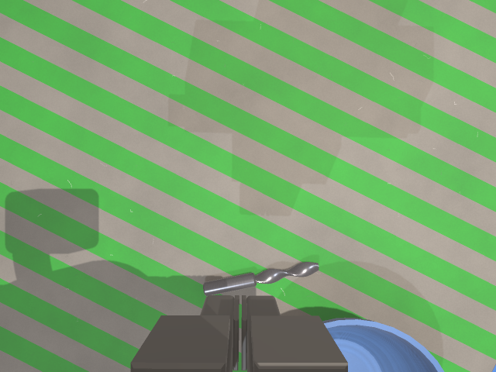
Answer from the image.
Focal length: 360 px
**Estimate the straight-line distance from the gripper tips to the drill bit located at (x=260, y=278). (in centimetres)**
7.3 centimetres

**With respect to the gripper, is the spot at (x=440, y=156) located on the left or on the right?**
Right

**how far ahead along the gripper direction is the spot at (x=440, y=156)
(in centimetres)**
7.4 centimetres

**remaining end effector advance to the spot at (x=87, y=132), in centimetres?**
8.1 centimetres

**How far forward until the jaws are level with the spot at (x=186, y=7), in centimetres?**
7.7 centimetres

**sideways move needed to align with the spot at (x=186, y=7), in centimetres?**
Left by 3.6 centimetres

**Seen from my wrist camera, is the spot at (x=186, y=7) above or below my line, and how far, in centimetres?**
Up by 17.8 centimetres

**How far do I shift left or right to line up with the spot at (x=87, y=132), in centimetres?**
Left by 10.3 centimetres

